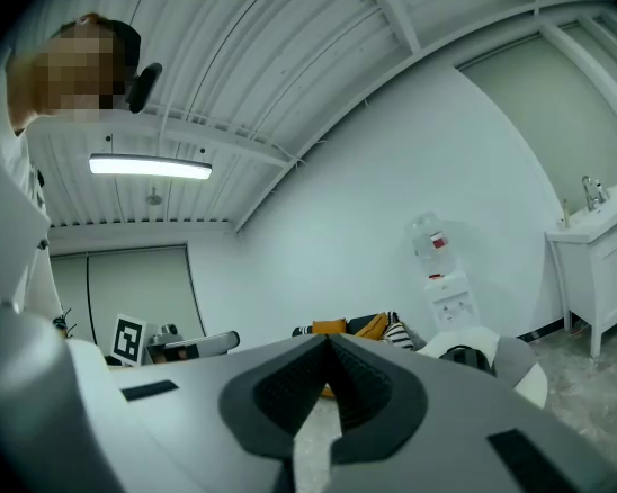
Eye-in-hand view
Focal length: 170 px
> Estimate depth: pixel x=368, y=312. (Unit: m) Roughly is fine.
Roughly 1.6 m from the viewpoint.
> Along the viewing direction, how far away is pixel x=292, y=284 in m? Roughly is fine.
The camera is 2.5 m from pixel x=292, y=284.
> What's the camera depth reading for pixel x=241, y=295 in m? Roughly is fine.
3.1 m.
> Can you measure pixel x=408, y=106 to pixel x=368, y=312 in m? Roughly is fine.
2.2 m or so.
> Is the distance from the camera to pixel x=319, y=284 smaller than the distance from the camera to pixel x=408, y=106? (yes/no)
no
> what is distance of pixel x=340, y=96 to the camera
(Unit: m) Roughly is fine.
It's about 1.5 m away.
